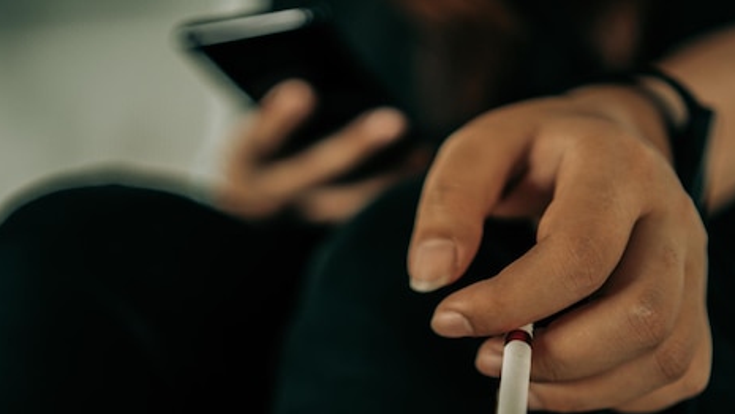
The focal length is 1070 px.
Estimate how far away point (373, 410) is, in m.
0.367
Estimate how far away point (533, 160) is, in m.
0.348
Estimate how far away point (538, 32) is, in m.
0.601
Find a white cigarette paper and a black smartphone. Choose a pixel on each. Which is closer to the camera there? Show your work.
White cigarette paper: at (512, 408), depth ≈ 28.0 cm
Black smartphone: at (296, 59), depth ≈ 57.5 cm
Compare the depths: 28.0 < 57.5
Closer: white cigarette paper
